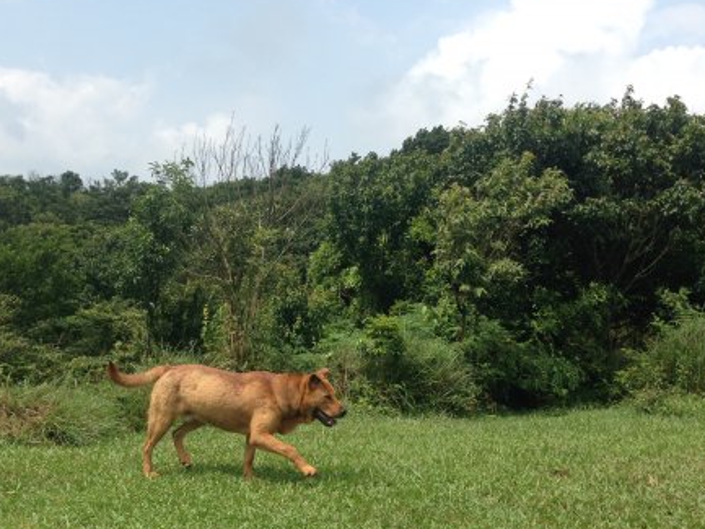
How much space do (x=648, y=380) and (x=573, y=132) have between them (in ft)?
20.8

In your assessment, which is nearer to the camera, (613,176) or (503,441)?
(503,441)

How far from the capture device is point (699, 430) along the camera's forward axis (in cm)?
1098

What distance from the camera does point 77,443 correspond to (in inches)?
428

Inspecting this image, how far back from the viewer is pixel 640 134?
1896cm

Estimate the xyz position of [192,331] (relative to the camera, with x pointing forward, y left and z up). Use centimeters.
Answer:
(1743, 352, -148)

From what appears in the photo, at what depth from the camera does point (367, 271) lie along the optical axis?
66.6ft

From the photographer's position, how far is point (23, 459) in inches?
352

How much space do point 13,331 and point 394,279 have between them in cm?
891

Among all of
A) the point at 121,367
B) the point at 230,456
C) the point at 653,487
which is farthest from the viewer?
the point at 121,367

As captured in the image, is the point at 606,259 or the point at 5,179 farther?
the point at 5,179

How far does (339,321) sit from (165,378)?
10726mm

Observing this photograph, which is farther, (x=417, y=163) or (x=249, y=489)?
(x=417, y=163)

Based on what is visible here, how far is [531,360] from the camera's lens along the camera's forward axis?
16749 millimetres

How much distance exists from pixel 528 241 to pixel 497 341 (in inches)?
127

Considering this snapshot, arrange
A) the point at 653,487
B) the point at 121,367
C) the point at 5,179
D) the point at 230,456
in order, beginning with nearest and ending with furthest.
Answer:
the point at 653,487 → the point at 230,456 → the point at 121,367 → the point at 5,179

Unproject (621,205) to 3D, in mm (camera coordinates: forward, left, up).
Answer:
(18493, -6423, 1400)

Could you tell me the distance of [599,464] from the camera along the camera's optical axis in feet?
27.9

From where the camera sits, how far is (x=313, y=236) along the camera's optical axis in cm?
2396

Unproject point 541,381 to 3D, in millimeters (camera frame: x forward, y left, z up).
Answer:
(16633, -4049, -2512)

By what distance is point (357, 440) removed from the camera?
10814 millimetres

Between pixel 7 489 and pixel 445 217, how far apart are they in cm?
1109

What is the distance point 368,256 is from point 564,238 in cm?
494
